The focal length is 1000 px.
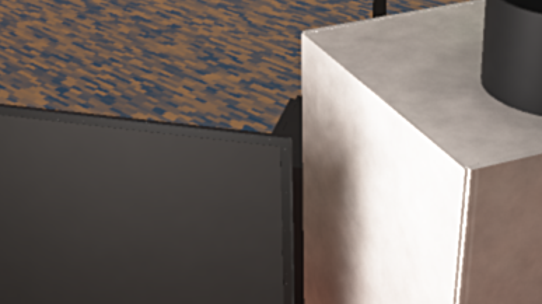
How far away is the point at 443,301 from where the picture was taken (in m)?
0.908

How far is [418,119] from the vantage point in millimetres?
910

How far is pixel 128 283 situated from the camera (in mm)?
1064

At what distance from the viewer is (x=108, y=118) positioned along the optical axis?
38.28 inches

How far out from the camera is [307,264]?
1.238 metres

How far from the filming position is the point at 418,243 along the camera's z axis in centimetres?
93.4

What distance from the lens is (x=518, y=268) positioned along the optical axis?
898 mm

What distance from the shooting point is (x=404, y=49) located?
105.5 cm
